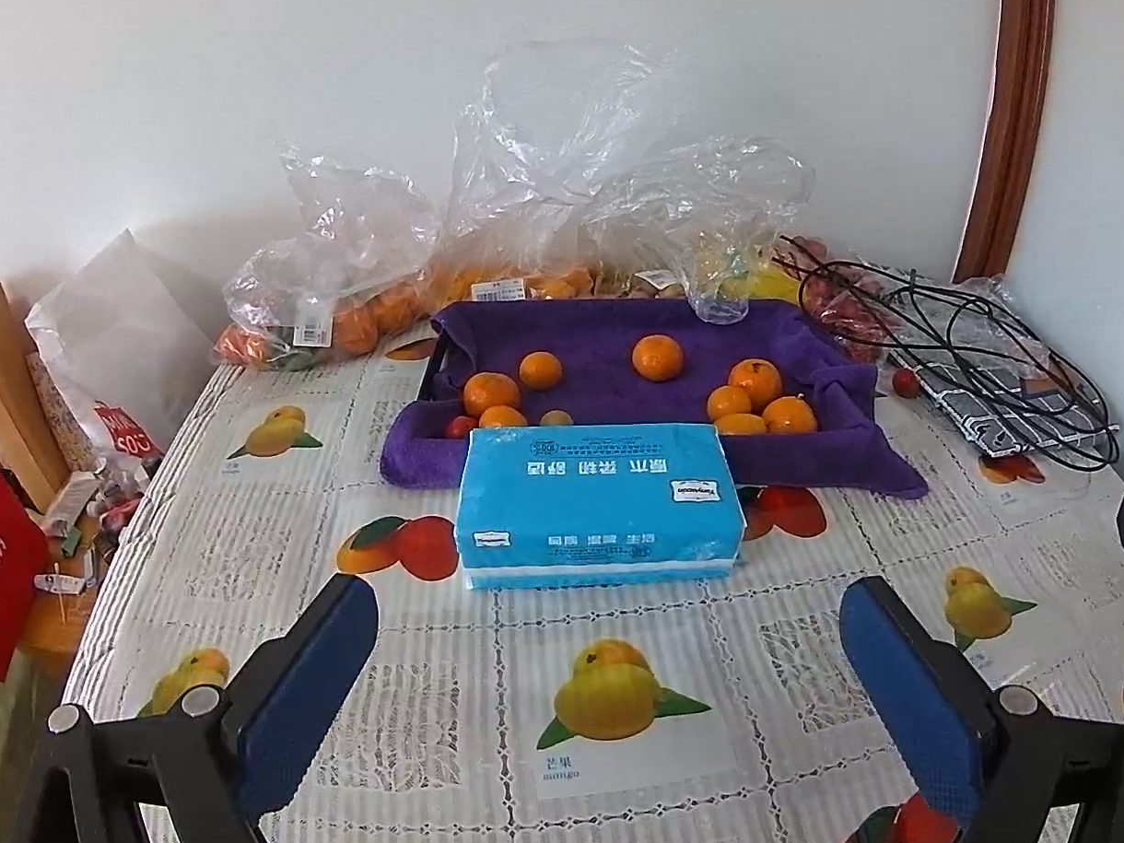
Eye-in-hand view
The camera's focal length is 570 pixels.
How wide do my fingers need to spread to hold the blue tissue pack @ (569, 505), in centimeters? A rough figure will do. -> 9 centimeters.
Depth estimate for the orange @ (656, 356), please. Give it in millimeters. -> 466 millimeters.
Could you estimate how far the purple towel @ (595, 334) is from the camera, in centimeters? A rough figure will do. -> 53 centimeters.
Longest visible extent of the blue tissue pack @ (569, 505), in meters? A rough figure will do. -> 0.15 meters.
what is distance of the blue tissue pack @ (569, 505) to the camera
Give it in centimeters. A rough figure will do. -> 29 centimeters.
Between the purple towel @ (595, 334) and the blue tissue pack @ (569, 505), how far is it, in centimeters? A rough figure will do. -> 27 centimeters.
